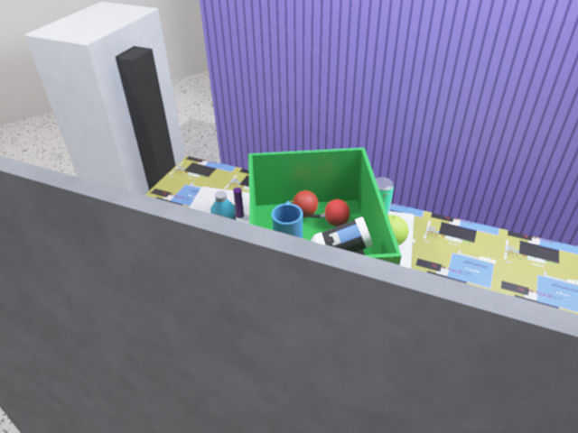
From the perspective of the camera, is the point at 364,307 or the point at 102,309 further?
the point at 102,309

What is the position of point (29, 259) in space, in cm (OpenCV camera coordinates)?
(-30.8, 5.1, 56.6)

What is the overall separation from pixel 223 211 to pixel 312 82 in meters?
0.540

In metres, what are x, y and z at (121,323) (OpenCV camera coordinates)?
(-0.200, 0.128, 0.571)

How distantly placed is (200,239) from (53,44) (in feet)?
5.961

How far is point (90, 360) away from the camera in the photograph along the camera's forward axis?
26.99 inches

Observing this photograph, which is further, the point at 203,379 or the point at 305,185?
the point at 305,185

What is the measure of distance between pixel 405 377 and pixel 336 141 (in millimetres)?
1196

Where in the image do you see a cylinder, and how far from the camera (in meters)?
(238,202), 1.273 meters

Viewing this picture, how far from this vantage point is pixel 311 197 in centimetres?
124.9

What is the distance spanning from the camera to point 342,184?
4.324 ft

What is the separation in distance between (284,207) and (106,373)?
52.9cm

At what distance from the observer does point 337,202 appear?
4.066 ft

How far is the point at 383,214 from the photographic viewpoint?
1.053 m

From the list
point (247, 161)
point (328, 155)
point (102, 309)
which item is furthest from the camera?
point (247, 161)

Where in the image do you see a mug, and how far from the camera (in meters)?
[288, 216], 1.104 meters

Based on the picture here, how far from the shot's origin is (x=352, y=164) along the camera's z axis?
4.193ft

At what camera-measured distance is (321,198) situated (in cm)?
134.4

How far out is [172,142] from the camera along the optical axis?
2475mm
